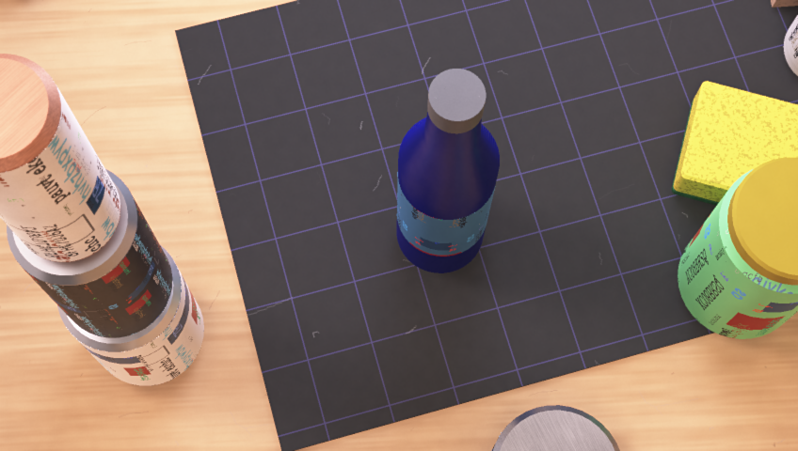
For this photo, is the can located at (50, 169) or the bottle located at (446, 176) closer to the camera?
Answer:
can
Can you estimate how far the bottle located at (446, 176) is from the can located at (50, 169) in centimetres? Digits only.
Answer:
25.7
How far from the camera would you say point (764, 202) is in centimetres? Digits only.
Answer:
75.3
